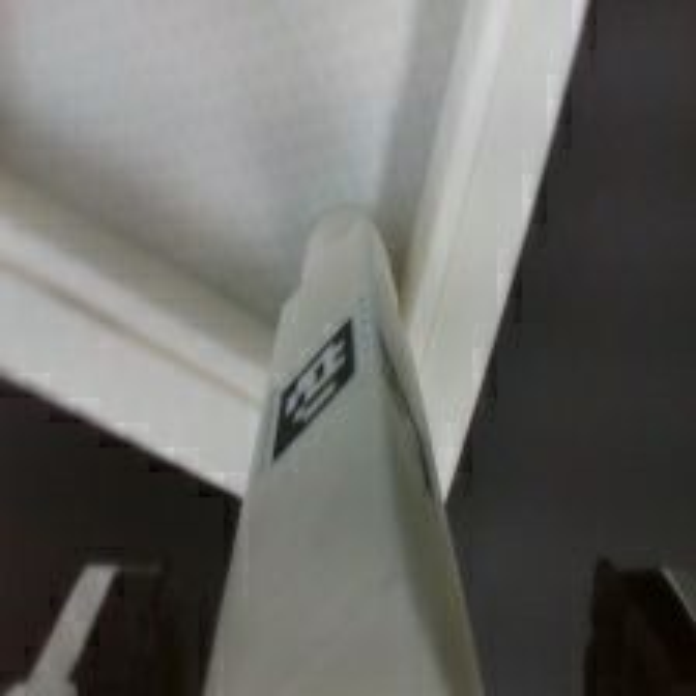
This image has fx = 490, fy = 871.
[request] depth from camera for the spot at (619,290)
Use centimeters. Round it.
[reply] 19
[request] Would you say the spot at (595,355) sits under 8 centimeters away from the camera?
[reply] nope
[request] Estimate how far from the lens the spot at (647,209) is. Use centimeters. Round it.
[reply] 19
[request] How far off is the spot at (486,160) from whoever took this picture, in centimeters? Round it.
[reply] 15
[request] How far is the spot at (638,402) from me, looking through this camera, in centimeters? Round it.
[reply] 21
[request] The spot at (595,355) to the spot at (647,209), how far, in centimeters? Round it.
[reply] 4
